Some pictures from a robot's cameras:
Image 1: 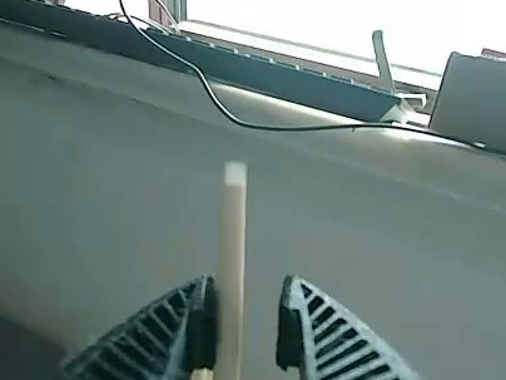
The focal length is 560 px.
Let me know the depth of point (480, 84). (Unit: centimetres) 32.8
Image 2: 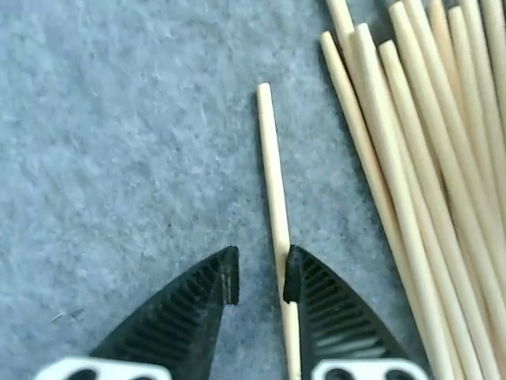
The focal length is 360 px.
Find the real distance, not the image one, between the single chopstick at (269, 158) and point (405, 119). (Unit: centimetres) 4.9
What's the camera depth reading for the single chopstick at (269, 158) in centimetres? 12.4
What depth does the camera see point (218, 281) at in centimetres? 10.6
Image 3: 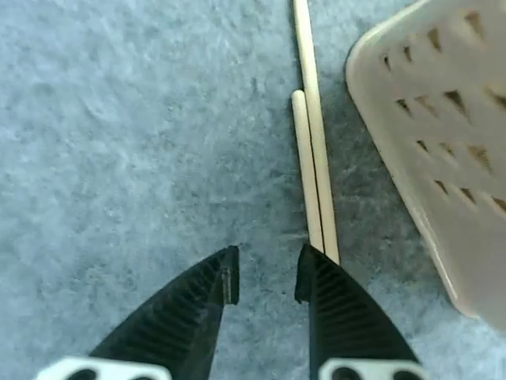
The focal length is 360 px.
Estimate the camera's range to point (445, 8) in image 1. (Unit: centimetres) 70.1
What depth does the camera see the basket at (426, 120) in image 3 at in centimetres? 11.5
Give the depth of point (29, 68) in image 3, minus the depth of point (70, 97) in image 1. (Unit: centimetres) -35.6
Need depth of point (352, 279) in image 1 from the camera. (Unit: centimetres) 39.2
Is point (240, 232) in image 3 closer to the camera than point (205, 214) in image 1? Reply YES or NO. YES
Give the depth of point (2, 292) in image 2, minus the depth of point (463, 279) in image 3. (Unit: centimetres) -2.8
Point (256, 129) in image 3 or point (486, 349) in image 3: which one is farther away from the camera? point (486, 349) in image 3
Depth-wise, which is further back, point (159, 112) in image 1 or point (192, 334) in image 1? point (159, 112) in image 1
